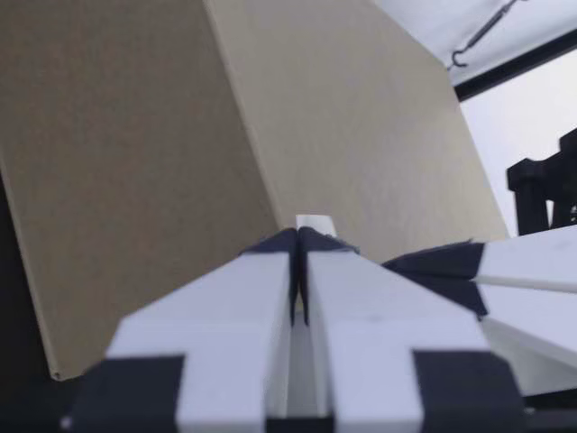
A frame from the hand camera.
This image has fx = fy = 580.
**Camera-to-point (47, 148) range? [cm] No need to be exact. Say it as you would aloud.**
Twenty-three centimetres.

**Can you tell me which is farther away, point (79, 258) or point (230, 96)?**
Point (79, 258).

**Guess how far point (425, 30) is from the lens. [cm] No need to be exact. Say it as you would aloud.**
Fifty-six centimetres.

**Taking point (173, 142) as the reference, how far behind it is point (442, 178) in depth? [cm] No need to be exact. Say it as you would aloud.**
Eighteen centimetres.

